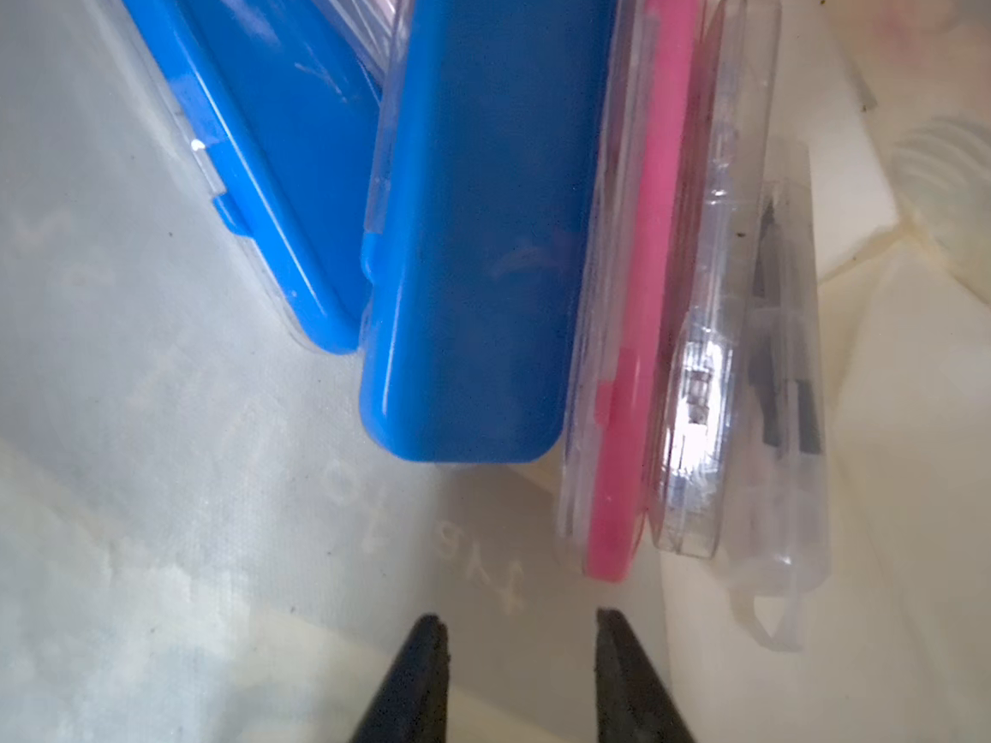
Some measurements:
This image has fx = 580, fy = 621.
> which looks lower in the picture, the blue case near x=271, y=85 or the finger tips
The finger tips are lower in the picture.
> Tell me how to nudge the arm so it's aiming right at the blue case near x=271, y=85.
5.4 cm left and 7.2 cm up should do it.
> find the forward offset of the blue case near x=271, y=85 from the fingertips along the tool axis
Looks like 6.9 cm.
